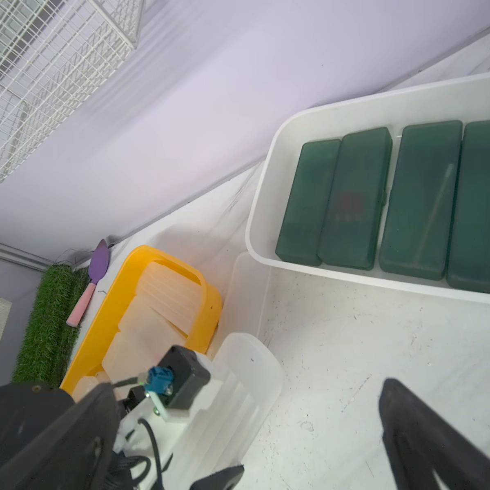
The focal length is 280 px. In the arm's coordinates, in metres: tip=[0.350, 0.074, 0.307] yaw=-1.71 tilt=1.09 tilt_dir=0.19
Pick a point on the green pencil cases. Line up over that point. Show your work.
Green pencil cases: at (417, 199)
Spot straight below the gripper: (381, 409)
Gap right in the picture ≈ 0.095 m
Gap up in the picture ≈ 0.210 m
Picture right, in the arm's axes = (cos(yaw), sin(yaw)) = (cos(-1.71), sin(-1.71)) = (-0.139, -0.990)
Picture up, in the arm's axes = (-sin(yaw), cos(yaw)) = (0.990, -0.139)
Move = gap right × picture right + gap up × picture up = 0.095 × (-0.139, -0.990) + 0.210 × (0.990, -0.139) = (0.195, -0.123) m
Goal = tip + move = (0.350, 0.074) + (0.195, -0.123) = (0.545, -0.049) m
Distance to move = √(0.195² + (-0.123)²) = 0.231 m
Lined up before moving (within 0.02 m)? 0.231 ≥ 0.02, so no
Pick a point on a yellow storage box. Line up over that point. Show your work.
Yellow storage box: at (213, 303)
Spot straight below the gripper: (381, 409)
Gap right in the picture ≈ -0.212 m
Gap up in the picture ≈ 0.138 m
Picture right, in the arm's axes = (cos(yaw), sin(yaw)) = (cos(-1.71), sin(-1.71)) = (-0.139, -0.990)
Picture up, in the arm's axes = (-sin(yaw), cos(yaw)) = (0.990, -0.139)
Move = gap right × picture right + gap up × picture up = -0.212 × (-0.139, -0.990) + 0.138 × (0.990, -0.139) = (0.166, 0.191) m
Goal = tip + move = (0.350, 0.074) + (0.166, 0.191) = (0.516, 0.265) m
Distance to move = √(0.166² + 0.191²) = 0.253 m
Lined up before moving (within 0.02 m)? 0.253 ≥ 0.02, so no
